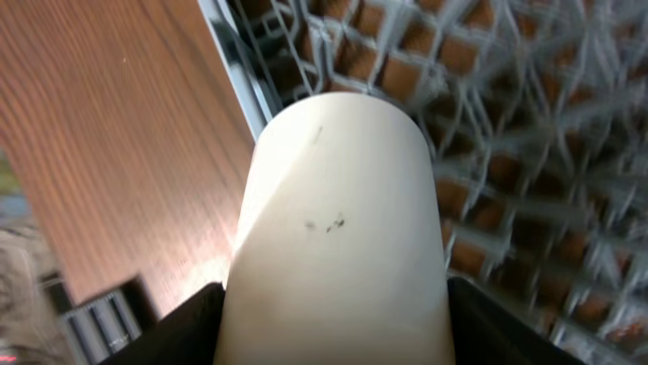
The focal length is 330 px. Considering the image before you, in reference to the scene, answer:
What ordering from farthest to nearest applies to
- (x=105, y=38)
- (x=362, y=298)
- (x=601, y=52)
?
(x=105, y=38) → (x=601, y=52) → (x=362, y=298)

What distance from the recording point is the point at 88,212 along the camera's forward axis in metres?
0.296

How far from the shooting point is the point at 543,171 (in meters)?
0.273

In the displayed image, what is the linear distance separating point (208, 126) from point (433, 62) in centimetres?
20.1

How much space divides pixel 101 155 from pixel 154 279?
121mm

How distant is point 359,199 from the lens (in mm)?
79

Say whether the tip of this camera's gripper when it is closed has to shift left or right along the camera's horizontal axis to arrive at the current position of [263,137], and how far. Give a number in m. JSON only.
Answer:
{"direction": "left", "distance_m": 0.019}

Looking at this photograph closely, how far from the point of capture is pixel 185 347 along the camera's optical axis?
0.070 metres

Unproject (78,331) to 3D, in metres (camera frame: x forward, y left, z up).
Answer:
(0.282, 0.215, -0.128)

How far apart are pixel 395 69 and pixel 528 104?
113 mm

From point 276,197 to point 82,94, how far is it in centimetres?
30.9

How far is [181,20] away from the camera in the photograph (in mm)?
290

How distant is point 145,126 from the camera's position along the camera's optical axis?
0.292m

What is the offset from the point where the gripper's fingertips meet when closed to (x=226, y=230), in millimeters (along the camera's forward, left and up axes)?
(196, 88, -8)

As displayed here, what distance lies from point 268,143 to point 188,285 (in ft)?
0.797

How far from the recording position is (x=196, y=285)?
11.51 inches

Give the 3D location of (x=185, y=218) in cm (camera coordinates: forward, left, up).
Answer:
(29.2, 12.6, -3.1)

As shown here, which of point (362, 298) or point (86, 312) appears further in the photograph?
point (86, 312)

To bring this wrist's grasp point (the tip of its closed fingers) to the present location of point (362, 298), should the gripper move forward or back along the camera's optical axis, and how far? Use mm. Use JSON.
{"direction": "back", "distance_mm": 28}

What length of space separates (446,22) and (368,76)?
0.076m

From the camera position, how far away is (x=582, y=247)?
27.2 cm

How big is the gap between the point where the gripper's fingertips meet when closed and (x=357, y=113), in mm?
55

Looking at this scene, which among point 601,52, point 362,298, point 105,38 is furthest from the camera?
point 105,38

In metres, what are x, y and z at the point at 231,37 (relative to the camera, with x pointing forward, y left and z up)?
(0.207, 0.060, 0.093)

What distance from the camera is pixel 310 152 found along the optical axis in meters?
0.088

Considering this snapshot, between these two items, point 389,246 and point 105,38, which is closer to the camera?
point 389,246
